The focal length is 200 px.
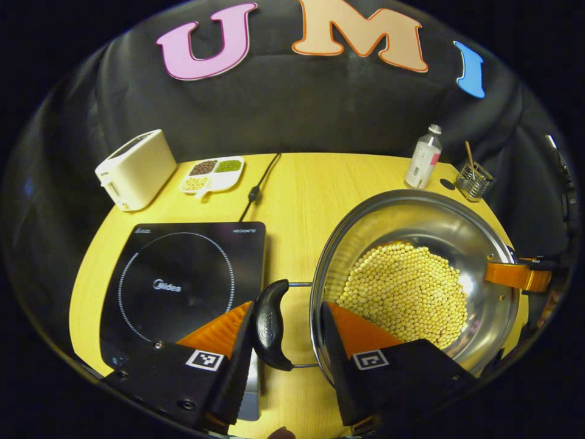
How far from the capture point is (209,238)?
268mm

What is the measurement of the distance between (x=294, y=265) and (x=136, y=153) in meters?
0.44

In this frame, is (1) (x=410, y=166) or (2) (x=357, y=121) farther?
(2) (x=357, y=121)

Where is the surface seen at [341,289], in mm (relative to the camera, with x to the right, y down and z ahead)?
(51, 82, 185)

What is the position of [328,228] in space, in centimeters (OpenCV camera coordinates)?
(6.4, 1.8, 33.7)

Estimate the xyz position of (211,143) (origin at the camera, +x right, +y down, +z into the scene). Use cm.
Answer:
(-23.8, -25.5, 49.9)

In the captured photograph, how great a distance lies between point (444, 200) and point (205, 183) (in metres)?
0.47

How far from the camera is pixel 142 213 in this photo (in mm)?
382

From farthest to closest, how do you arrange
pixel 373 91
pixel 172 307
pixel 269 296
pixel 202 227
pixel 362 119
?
pixel 362 119 > pixel 373 91 > pixel 202 227 > pixel 172 307 > pixel 269 296

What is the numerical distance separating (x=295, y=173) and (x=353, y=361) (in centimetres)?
44.2

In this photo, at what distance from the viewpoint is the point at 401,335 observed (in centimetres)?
14.6

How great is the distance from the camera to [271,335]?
10.6 centimetres

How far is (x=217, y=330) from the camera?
0.306ft

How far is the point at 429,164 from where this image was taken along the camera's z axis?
12.96 inches

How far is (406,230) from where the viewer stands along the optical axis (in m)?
0.21

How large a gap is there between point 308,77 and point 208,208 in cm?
41.4

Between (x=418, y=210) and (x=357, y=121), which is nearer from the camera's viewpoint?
(x=418, y=210)

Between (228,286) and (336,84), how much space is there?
510mm

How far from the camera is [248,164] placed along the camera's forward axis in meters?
0.49

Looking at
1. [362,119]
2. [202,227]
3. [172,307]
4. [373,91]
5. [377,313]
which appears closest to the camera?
[377,313]

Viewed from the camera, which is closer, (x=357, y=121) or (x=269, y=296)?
(x=269, y=296)

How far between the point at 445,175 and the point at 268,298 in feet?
2.05

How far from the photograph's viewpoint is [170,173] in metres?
0.48
